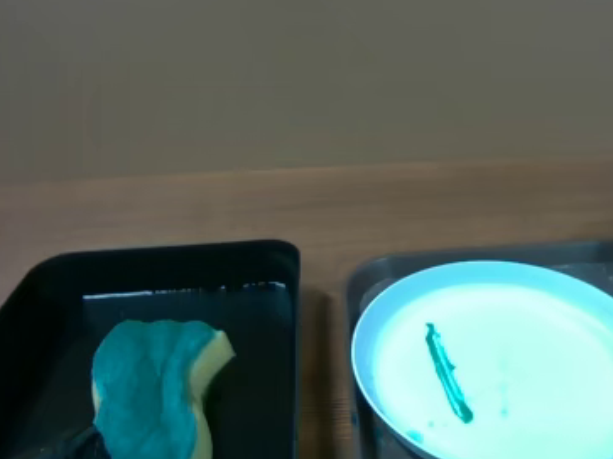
1. Say right or left: where are the gripper jaws relative to the sponge in the photo?
right
2. Imagine someone sliding the sponge over to the black tub at (265, 395). Right or left, in the image?
right
3. If the gripper travels 300 millimeters the way it's pointing, do its fingertips pass the point level with the black tub at (265, 395)? True or false?
true
